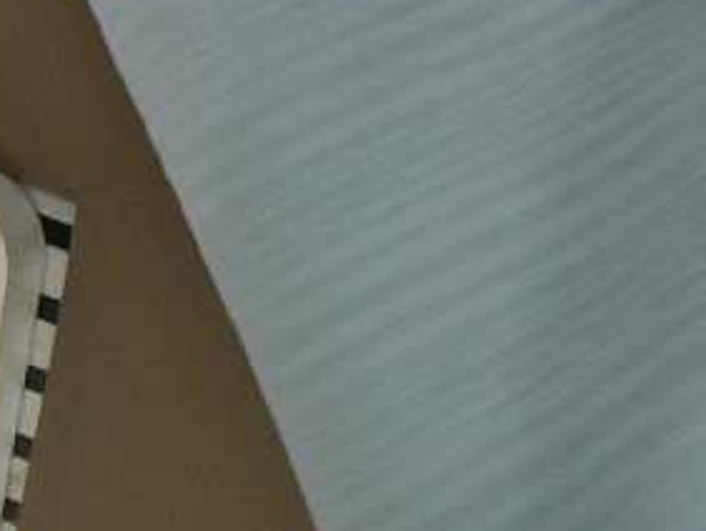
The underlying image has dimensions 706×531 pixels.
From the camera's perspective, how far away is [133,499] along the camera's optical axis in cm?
29.0

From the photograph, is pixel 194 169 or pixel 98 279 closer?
pixel 194 169

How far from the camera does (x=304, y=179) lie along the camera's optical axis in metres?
0.219

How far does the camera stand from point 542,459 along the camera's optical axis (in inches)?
7.90

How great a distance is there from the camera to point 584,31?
21.2cm

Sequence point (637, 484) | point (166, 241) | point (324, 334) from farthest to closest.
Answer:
point (166, 241)
point (324, 334)
point (637, 484)

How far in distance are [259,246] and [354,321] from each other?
0.078 ft

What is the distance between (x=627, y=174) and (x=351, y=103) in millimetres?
53

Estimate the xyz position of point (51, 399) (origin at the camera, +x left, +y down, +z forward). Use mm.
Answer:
(74, 33, 292)

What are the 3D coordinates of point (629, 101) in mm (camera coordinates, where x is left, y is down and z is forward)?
(-51, -30, 209)

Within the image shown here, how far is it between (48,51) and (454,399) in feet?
0.422

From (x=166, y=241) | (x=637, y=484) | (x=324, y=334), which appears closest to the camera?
(x=637, y=484)

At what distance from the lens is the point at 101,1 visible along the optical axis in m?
0.235

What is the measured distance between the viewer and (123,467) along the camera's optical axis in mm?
289

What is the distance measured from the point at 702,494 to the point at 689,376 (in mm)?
20

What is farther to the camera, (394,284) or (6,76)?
(6,76)

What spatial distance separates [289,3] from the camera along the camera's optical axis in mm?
224

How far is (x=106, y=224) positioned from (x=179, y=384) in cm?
4.1

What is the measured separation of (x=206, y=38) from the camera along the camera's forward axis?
226mm

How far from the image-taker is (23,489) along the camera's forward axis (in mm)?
301

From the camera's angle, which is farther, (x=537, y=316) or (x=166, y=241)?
(x=166, y=241)

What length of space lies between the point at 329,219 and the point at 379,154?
15mm

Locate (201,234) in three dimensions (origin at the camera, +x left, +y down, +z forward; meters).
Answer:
(0.029, -0.006, 0.225)
